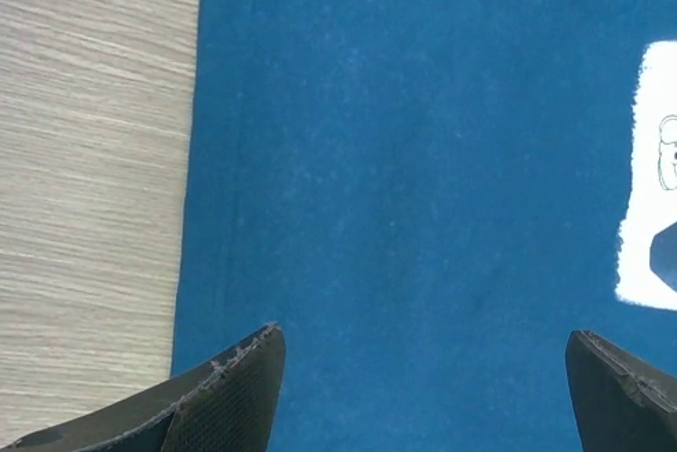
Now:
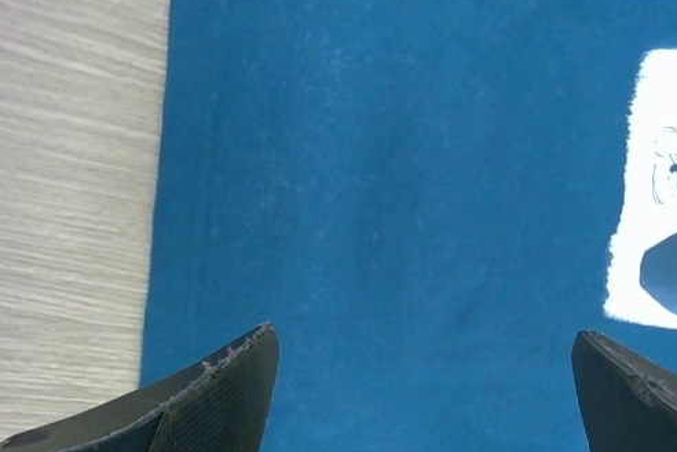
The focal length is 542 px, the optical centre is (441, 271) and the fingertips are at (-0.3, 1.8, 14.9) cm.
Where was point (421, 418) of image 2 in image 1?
[441, 400]
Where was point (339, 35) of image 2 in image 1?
[355, 35]
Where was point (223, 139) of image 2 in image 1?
[248, 135]
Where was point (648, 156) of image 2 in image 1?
[654, 144]
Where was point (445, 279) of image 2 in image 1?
[460, 265]
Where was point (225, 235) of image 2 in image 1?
[250, 224]
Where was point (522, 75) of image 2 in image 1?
[529, 68]
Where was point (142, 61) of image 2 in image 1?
[172, 65]
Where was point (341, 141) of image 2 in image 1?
[359, 134]
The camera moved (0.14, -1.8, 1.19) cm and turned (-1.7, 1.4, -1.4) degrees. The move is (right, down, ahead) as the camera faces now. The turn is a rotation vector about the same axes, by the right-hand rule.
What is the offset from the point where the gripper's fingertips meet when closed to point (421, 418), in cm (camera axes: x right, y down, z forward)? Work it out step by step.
Match in image 1: (441, 400)
Lens distortion: small
Corrected for the turn = (441, 400) rotated by (1.7, -1.4, 1.4) degrees = (425, 383)
Shift in y = 383 − 418 = -35 px
Pixels from centre = 383 − 271 = 112 px
Depth = (focal length × move down − pixels from centre × move ahead) / shift = (542 × (-1.8) − 112 × 1.19) / (-35) = (-975.6 − 133.28) / (-35) = -1108.88 / (-35) = 31.7 cm
Right of the camera = (x − centre x) × depth / focal length = (421 − 441) × 31.7 / 542 = -1.2 cm
Down from the camera = (y − centre y) × depth / focal length = (418 − 271) × 31.7 / 542 = 8.6 cm
From the fingertips = (right, down, depth) − fingertips = (-1.2, 8.6, 31.7) − (-0.3, 1.8, 14.9) = (-0.9, 6.8, 16.8) cm
Is that point where the fingertips would close? no
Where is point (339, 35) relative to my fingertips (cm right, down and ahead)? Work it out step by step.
Match in image 1: (355, 35)
Lens distortion: small
Corrected for the turn = (355, 35) rotated by (1.7, -1.4, 1.4) degrees = (346, 12)
Shift in y = 12 − 35 = -23 px
Pixels from centre = 12 − 271 = -259 px
Depth = (focal length × move down − pixels from centre × move ahead) / shift = (542 × (-1.8) − (-259) × 1.19) / (-23) = (-975.6 − (-308.21)) / (-23) = -667.39 / (-23) = 29.0 cm
Right of the camera = (x − centre x) × depth / focal length = (339 − 441) × 29.0 / 542 = -5.5 cm
Down from the camera = (y − centre y) × depth / focal length = (35 − 271) × 29.0 / 542 = -12.6 cm
From the fingertips = (right, down, depth) − fingertips = (-5.5, -12.6, 29.0) − (-0.3, 1.8, 14.9) = (-5.2, -14.4, 14.1) cm
Is that point where the fingertips would close? no
